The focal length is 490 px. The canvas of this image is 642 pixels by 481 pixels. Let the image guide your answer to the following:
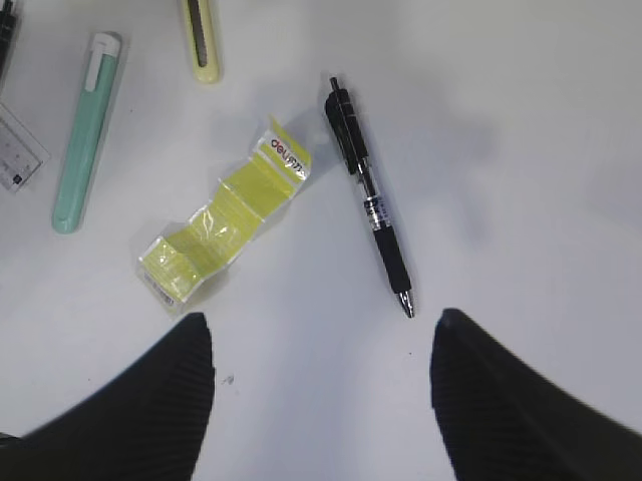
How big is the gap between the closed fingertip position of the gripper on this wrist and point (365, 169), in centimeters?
17.4

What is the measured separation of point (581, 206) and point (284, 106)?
18.0cm

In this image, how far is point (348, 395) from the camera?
0.962 ft

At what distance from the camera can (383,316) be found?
0.953 ft

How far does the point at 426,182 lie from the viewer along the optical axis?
0.287 m

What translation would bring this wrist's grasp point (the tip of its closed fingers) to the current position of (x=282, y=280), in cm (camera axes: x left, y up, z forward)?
(2.4, -1.0, 17.8)

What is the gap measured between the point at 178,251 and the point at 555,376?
0.225 meters

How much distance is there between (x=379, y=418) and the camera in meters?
0.291

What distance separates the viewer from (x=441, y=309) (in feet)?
0.939

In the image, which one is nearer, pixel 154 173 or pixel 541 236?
pixel 541 236

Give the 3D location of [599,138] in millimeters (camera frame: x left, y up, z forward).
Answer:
(-152, 46, 274)

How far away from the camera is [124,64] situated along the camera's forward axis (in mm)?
315

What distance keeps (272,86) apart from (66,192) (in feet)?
0.480

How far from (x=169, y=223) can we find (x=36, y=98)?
0.122 meters

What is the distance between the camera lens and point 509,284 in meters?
0.280

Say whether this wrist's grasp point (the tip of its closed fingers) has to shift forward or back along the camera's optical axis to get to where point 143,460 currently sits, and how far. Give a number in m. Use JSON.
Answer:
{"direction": "back", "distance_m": 0.043}

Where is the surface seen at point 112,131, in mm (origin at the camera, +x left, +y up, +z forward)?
(134, 58, 316)

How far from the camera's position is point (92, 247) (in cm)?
31.8

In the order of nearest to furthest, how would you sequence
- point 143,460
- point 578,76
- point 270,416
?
point 143,460, point 578,76, point 270,416

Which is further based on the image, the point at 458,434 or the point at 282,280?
the point at 282,280

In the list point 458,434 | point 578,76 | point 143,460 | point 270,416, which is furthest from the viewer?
point 270,416

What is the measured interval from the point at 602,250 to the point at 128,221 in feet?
0.920

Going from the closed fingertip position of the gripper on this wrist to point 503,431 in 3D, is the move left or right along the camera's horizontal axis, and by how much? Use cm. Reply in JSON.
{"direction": "right", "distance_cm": 3.0}

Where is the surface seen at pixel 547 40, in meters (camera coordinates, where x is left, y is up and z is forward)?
(-0.125, 0.102, 0.278)

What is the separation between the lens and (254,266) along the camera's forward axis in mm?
302

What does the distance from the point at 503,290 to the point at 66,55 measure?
30.8cm

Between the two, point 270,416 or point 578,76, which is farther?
point 270,416
